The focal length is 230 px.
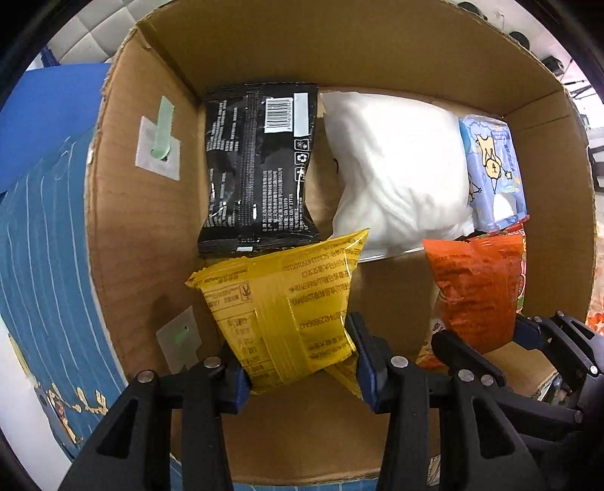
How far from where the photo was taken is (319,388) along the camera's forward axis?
0.513ft

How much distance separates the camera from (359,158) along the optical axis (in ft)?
0.37

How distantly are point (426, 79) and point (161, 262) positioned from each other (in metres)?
0.23

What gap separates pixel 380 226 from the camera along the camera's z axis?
12.3cm

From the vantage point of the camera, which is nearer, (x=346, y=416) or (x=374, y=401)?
(x=374, y=401)

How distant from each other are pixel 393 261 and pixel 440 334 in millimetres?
72

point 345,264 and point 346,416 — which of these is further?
point 346,416

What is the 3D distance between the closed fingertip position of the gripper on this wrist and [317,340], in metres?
0.05

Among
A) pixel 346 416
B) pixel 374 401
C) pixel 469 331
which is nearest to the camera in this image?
pixel 374 401

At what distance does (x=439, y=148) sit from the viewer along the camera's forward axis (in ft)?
0.37

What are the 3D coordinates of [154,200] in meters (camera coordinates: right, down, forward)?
(-0.081, -0.029, 0.102)

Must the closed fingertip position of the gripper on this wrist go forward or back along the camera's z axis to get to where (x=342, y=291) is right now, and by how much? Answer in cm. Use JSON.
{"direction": "back", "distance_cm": 5.1}

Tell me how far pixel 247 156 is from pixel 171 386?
134 millimetres

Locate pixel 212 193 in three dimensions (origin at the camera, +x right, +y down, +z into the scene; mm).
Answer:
(-58, -39, 135)

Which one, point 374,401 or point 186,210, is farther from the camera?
point 186,210

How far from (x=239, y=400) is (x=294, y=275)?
0.158ft

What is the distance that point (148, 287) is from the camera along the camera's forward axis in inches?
3.76

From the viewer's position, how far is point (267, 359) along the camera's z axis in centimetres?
7.5

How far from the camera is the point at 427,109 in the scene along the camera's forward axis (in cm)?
11.2

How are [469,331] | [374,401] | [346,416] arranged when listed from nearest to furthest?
1. [374,401]
2. [469,331]
3. [346,416]

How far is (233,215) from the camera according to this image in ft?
0.45

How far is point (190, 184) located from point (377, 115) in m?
0.13

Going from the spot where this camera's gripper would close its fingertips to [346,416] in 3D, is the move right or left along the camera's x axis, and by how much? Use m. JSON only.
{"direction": "right", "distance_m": 0.028}

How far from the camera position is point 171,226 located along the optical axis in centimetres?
12.0

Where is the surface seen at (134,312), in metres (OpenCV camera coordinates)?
(-0.077, 0.026, 0.082)

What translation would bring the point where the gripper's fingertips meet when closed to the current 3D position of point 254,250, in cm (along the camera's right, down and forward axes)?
(-3.2, -3.8, 1.4)

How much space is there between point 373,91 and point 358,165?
0.311 feet
